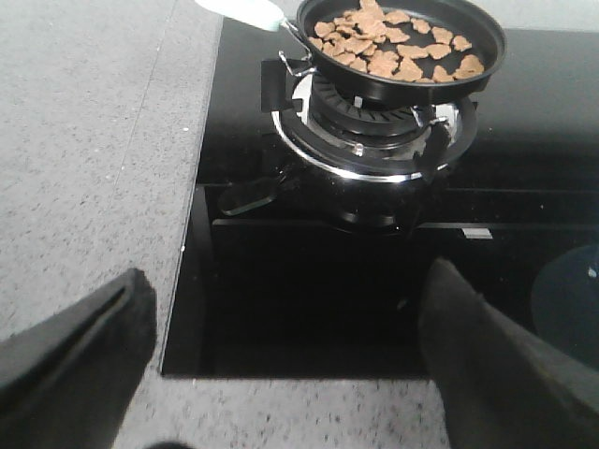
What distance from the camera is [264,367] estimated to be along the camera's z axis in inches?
10.59

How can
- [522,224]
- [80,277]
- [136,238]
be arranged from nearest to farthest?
[80,277], [136,238], [522,224]

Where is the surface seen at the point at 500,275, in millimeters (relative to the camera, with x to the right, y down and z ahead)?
(138, 50, 318)

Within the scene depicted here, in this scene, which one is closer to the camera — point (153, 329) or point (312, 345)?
point (153, 329)

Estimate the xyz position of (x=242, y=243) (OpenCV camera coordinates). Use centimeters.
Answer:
(-4.1, 2.8, 32.5)

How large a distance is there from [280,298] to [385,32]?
0.238 meters

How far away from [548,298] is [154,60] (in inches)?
16.22

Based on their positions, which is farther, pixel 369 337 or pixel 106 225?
pixel 106 225

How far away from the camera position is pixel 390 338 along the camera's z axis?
28.4cm

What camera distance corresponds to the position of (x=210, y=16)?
53.7 centimetres

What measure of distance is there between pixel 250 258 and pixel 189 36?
0.303 meters

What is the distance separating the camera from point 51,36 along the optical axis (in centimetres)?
49.0

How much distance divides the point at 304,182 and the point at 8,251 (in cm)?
21.3

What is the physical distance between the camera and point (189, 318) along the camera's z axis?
286 millimetres

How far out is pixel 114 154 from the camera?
1.245 ft

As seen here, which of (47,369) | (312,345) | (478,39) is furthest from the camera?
(478,39)

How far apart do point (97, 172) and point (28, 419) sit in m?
0.332

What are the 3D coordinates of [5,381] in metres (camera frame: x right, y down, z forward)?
(-0.039, 0.024, 0.061)

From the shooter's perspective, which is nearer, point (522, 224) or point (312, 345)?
point (312, 345)

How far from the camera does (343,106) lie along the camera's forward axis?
1.233 feet

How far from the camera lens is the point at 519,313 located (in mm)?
300

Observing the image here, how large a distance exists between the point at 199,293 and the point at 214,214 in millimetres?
66

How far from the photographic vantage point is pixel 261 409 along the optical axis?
0.841 feet
